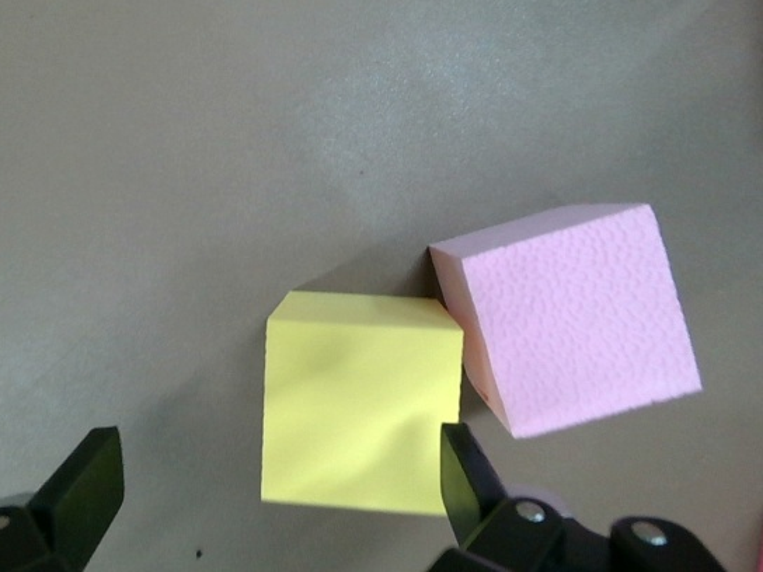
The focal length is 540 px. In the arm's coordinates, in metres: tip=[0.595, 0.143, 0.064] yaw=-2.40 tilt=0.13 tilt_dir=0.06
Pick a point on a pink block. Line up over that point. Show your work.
Pink block: pixel (565, 314)
Spot straight below the gripper: (287, 420)
Error right in the picture ≈ 0.088 m
Error up in the picture ≈ 0.035 m
Picture right, in the arm's axes = (cos(yaw), sin(yaw)) = (cos(-2.40), sin(-2.40)) = (-0.737, -0.675)
Picture up, in the arm's axes = (-sin(yaw), cos(yaw)) = (0.675, -0.737)
Move = error right · picture right + error up · picture up = 0.088 · (-0.737, -0.675) + 0.035 · (0.675, -0.737) = (-0.041, -0.085) m
Goal = tip + move = (0.595, 0.143) + (-0.041, -0.085) = (0.554, 0.058) m
Distance to move = √((-0.041)² + (-0.085)²) = 0.094 m
Lined up to begin with (within 0.02 m)? 0.094 ≥ 0.02, so no
